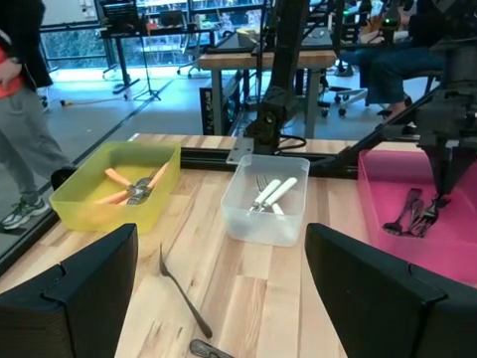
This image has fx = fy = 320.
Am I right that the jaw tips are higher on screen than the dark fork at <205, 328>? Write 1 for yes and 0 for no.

1

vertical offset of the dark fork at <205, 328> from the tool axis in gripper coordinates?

down 246 millimetres

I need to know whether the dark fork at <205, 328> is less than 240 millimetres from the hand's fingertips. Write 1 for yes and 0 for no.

0

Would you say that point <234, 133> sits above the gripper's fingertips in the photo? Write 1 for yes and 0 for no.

1

